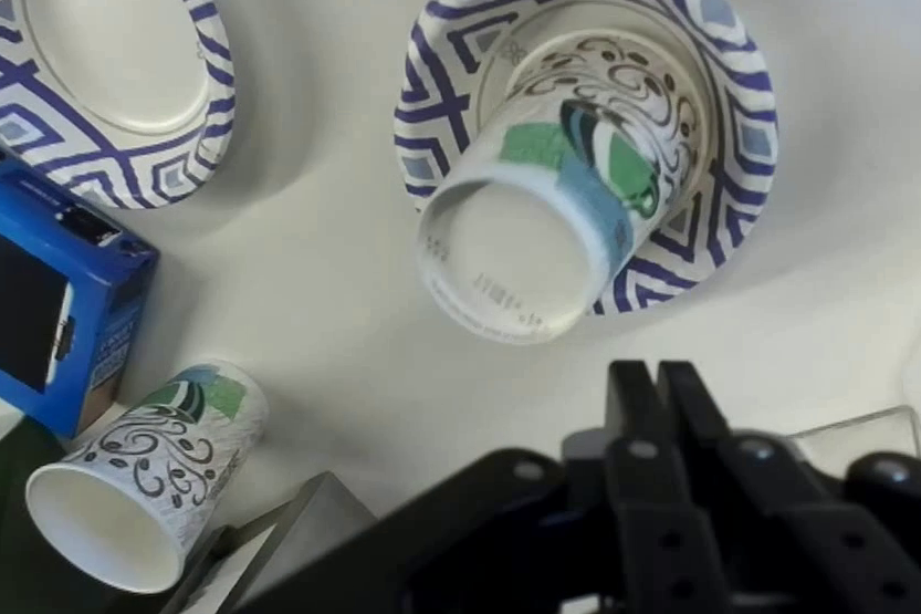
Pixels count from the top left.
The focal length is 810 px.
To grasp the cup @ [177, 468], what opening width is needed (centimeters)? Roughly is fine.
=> About 7 centimeters across.
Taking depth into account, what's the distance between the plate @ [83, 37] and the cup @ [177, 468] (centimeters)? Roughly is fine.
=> The distance is about 22 centimeters.
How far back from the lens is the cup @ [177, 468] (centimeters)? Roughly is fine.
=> 42 centimeters.
